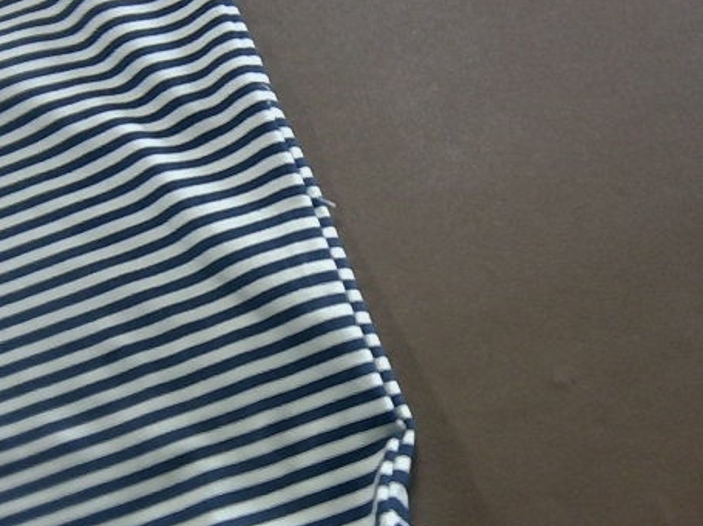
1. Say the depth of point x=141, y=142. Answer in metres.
0.201m
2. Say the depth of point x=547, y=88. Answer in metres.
0.193m
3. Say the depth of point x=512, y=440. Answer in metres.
0.170m
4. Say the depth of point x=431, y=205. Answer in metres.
0.189m
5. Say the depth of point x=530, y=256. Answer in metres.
0.181m
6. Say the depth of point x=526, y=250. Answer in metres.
0.182m
